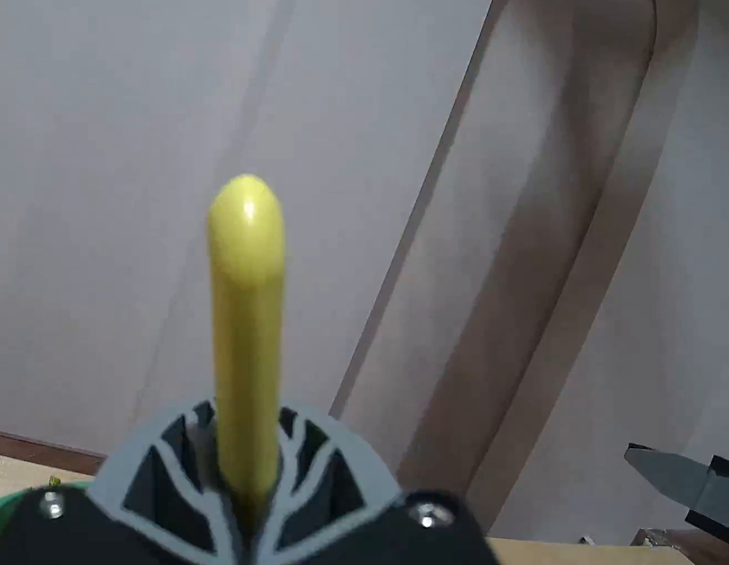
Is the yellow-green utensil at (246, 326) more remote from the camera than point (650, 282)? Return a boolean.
False
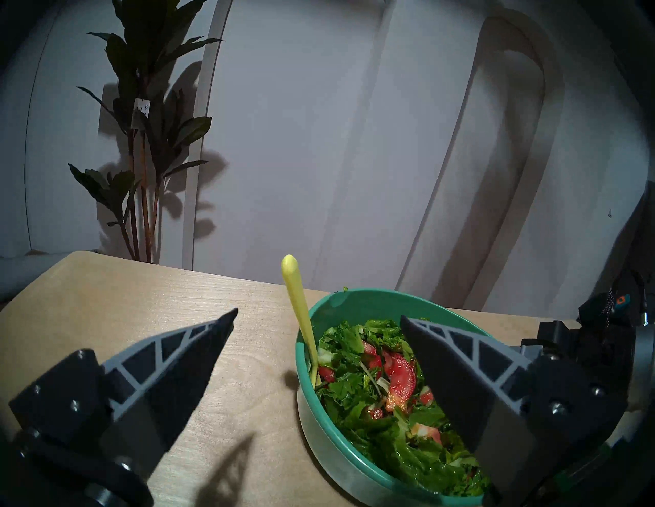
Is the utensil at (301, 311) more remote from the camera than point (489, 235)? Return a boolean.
False
